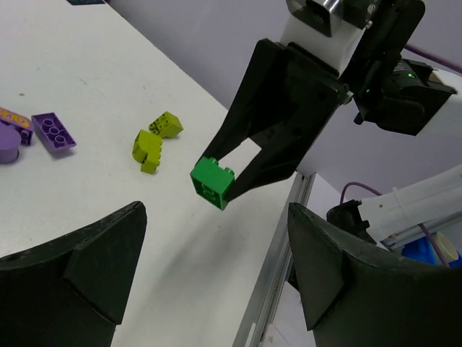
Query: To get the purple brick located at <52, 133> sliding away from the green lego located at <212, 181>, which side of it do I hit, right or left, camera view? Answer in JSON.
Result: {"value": "right"}
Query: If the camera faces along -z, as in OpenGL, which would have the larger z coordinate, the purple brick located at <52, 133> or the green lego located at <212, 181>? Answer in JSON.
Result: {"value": "the green lego"}
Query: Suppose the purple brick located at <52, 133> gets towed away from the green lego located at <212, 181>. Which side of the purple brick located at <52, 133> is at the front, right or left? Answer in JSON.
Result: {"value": "left"}
